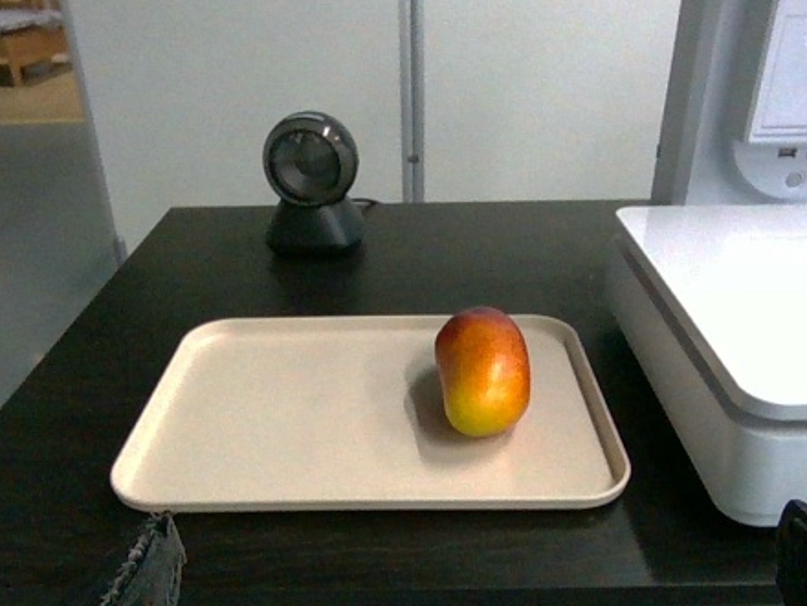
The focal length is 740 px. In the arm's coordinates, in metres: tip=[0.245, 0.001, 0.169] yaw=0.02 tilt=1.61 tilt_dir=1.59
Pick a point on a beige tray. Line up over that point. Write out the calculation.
Beige tray: at (299, 426)
Spot straight below the gripper: below the image
Gap right in the image: about -0.078 m
Gap up in the image: about 0.328 m
Image right, in the arm's axes = (cos(yaw), sin(yaw)) = (cos(0.02), sin(0.02)) = (1.000, 0.020)
Image up, in the arm's axes = (-sin(yaw), cos(yaw)) = (-0.020, 1.000)
Move = gap right * image right + gap up * image up = -0.078 * (1.000, 0.020) + 0.328 * (-0.020, 1.000) = (-0.085, 0.326) m
Goal = tip + move = (0.245, 0.001) + (-0.085, 0.326) = (0.160, 0.327) m
Distance to move = sqrt((-0.085)^2 + 0.326^2) = 0.337 m
Already lined up (within 0.02 m)? 0.337 >= 0.02, so no
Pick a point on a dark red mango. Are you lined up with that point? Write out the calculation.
Dark red mango: at (485, 371)
Spot straight below the gripper: below the image
Gap right in the image: about 0.038 m
Gap up in the image: about 0.311 m
Image right, in the arm's axes = (cos(yaw), sin(yaw)) = (cos(0.02), sin(0.02)) = (1.000, 0.020)
Image up, in the arm's axes = (-sin(yaw), cos(yaw)) = (-0.020, 1.000)
Move = gap right * image right + gap up * image up = 0.038 * (1.000, 0.020) + 0.311 * (-0.020, 1.000) = (0.032, 0.312) m
Goal = tip + move = (0.245, 0.001) + (0.032, 0.312) = (0.277, 0.313) m
Distance to move = sqrt(0.032^2 + 0.312^2) = 0.314 m
Lined up (within 0.02 m)? 0.314 >= 0.02, so no
